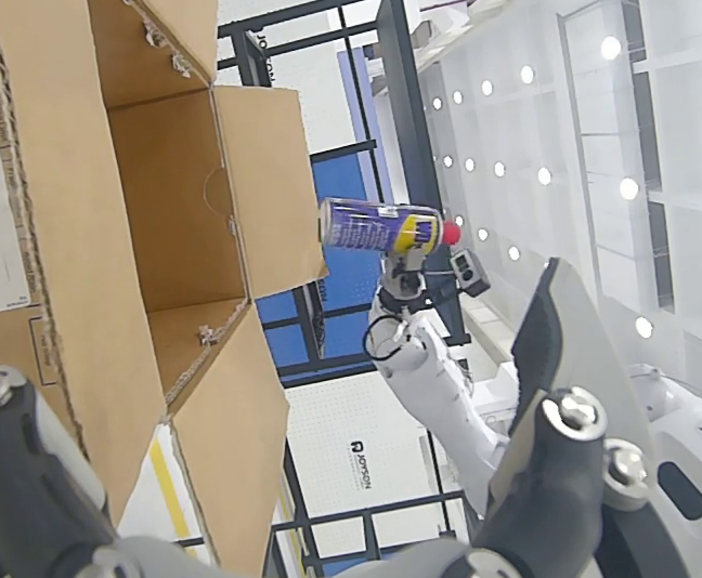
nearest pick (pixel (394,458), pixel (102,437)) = Pixel (102,437).
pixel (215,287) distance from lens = 54.6 cm.
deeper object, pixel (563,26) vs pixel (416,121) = Pixel (563,26).
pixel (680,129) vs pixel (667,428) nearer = Pixel (667,428).
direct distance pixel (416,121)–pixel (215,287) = 69.8 cm.
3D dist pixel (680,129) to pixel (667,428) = 514.9 cm.
